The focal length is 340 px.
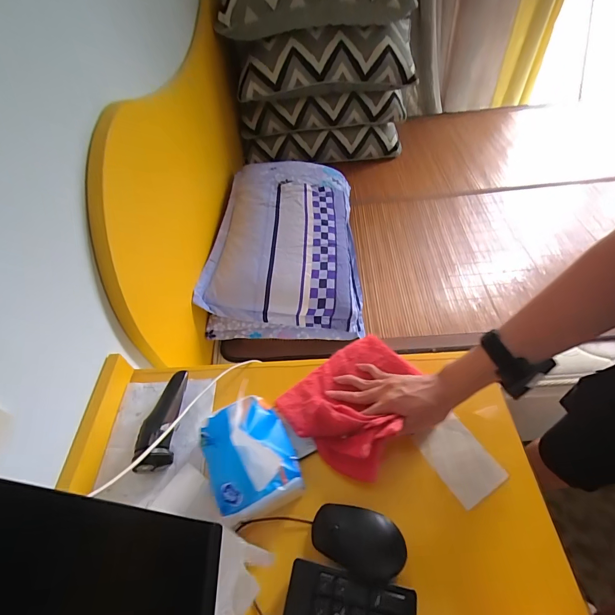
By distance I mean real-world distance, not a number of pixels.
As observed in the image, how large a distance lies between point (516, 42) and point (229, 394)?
2.04 metres

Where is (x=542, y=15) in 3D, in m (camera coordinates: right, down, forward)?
(1.030, -1.279, 1.508)

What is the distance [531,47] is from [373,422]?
2.03 m

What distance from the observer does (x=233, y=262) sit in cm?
93.1

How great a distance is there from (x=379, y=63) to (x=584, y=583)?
65.18 inches

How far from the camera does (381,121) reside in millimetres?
1363

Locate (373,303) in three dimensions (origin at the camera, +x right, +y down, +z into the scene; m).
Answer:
(0.193, -0.011, 1.010)

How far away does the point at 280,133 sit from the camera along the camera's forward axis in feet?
4.72

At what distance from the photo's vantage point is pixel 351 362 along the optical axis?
0.54m

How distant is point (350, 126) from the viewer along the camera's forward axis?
1.39 m

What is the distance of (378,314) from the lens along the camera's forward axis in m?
0.99

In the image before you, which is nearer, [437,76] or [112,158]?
[112,158]

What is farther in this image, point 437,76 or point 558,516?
point 437,76

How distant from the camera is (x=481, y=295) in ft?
3.30

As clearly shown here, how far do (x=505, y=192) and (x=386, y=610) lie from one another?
131.3 centimetres

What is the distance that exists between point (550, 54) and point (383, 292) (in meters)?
1.59

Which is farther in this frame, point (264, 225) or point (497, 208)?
point (497, 208)

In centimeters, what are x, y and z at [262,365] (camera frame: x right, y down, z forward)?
(-7.5, 9.5, 57.2)

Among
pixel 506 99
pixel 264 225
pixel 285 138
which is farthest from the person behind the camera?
pixel 506 99

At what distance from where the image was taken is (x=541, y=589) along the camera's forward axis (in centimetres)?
85.7

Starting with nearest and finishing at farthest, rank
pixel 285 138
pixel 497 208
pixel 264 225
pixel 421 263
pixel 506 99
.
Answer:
pixel 264 225 < pixel 421 263 < pixel 497 208 < pixel 285 138 < pixel 506 99

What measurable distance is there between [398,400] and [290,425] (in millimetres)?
155

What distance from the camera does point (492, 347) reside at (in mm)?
413
